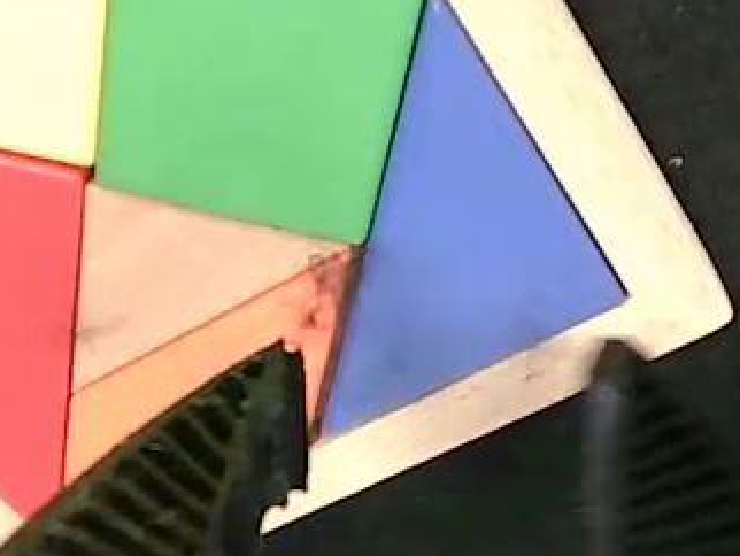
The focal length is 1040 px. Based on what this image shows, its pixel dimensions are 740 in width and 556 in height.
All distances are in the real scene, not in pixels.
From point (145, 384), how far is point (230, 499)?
6.2 cm

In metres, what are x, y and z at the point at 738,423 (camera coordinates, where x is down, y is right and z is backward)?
(0.023, 0.058, -0.165)

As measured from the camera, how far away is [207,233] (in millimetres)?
149

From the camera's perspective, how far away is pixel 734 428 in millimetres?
166

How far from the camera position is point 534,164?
142 mm

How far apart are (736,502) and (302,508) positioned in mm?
89

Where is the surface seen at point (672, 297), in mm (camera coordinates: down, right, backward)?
(3, 44, -152)

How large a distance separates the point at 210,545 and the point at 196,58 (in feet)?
0.214

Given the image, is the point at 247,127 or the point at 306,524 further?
the point at 306,524

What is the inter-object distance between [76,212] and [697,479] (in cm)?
9.1

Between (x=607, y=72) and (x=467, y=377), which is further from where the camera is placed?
(x=467, y=377)

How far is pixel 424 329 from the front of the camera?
156 millimetres

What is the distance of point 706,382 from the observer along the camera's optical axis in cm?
16.1

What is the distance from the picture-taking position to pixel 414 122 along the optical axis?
140 millimetres

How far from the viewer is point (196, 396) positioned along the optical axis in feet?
0.399

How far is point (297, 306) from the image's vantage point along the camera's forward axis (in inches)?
6.09

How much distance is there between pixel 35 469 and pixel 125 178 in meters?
0.058

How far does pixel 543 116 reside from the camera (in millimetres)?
139

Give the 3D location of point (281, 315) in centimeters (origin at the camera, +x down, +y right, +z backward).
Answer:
(0.6, -1.3, -15.5)

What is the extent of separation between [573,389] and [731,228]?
0.034 metres
